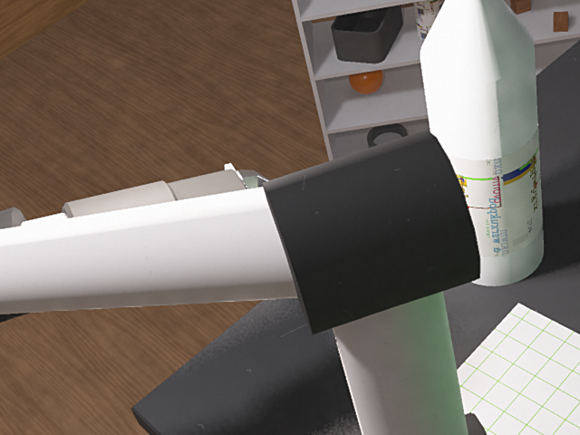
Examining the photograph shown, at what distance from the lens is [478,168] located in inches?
33.66

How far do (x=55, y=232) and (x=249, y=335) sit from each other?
35.7 centimetres

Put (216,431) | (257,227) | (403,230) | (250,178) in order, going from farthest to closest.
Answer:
(216,431) > (250,178) > (257,227) > (403,230)

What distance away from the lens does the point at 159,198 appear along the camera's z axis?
76.8 cm

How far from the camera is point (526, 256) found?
0.936 m

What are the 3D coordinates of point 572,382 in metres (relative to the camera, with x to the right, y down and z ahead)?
(0.232, 0.136, 0.866)

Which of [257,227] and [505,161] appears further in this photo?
[505,161]

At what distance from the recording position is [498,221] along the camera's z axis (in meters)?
0.896

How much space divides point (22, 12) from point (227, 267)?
2813 mm

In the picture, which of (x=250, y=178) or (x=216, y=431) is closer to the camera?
(x=250, y=178)

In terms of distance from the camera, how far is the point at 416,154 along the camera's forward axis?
0.473 meters

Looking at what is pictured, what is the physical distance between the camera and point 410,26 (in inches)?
91.57

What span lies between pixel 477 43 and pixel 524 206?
0.564 ft

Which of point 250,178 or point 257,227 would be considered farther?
point 250,178

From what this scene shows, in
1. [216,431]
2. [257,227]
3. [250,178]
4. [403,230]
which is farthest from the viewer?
[216,431]

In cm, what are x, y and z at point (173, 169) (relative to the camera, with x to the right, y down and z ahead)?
(-29.1, -11.9, 263.9)

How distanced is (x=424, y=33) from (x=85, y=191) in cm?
95.1

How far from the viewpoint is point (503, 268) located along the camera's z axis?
0.938 meters

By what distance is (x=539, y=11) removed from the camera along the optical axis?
2.272m

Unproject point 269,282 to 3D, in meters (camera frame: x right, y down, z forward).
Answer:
(-0.010, 0.032, 0.514)

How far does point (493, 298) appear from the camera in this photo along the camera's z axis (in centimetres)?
94.5

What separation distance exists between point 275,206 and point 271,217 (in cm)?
3.8

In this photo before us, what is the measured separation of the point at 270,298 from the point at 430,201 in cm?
11.8
